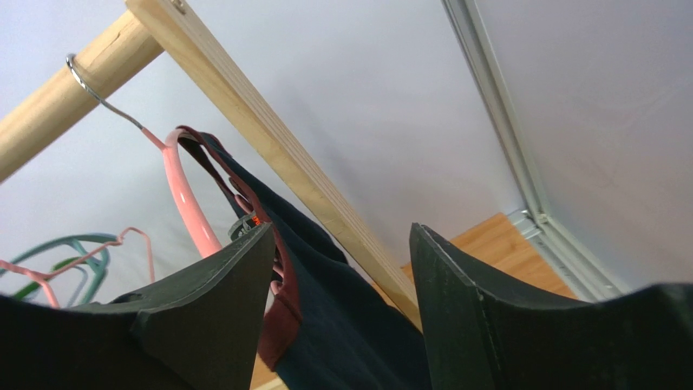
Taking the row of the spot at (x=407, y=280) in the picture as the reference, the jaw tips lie above it.
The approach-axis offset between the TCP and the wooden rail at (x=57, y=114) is 10cm.
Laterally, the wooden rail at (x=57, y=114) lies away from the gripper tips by 19cm left.
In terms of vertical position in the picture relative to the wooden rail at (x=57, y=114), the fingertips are further down.
